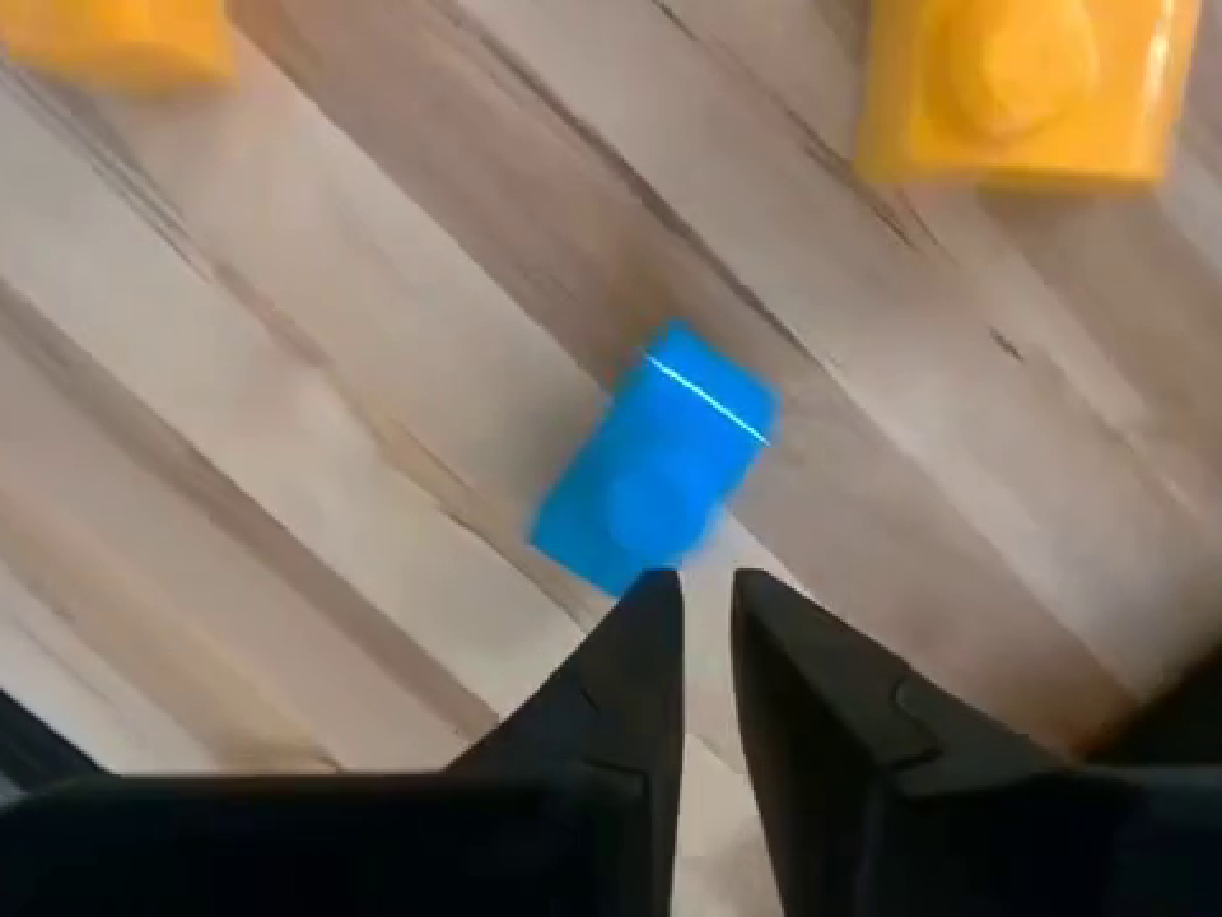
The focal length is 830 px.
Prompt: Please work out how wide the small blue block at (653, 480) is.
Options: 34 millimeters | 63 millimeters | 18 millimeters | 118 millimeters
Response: 34 millimeters

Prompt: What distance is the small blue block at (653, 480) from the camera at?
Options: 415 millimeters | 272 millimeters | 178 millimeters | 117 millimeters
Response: 178 millimeters

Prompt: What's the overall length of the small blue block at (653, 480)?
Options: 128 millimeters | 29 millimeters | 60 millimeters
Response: 60 millimeters

